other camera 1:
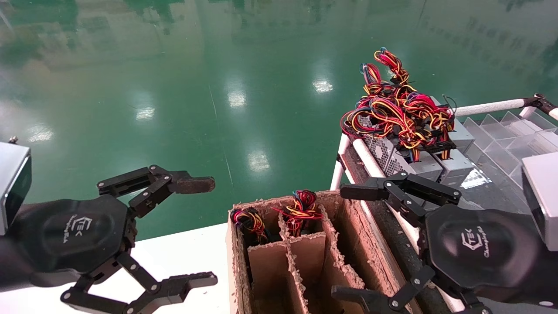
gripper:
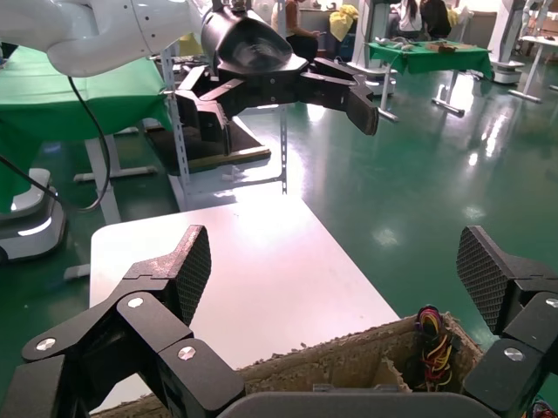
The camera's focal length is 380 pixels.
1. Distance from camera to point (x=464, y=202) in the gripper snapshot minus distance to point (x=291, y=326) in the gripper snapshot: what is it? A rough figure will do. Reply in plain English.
The extra depth of point (x=464, y=202) in the gripper snapshot over point (x=291, y=326) in the gripper snapshot is 172 centimeters.
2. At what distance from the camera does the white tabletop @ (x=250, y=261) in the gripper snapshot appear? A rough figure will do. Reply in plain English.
The white tabletop @ (x=250, y=261) in the gripper snapshot is at a depth of 93 centimeters.
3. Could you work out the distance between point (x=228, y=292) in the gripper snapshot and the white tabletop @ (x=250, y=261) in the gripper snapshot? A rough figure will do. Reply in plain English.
Measured in 3D, the distance from point (x=228, y=292) in the gripper snapshot to the white tabletop @ (x=250, y=261) in the gripper snapshot is 11 centimeters.
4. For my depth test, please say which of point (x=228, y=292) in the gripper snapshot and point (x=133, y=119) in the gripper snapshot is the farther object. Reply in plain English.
Between point (x=133, y=119) in the gripper snapshot and point (x=228, y=292) in the gripper snapshot, the one that lies farther from the camera is point (x=133, y=119) in the gripper snapshot.
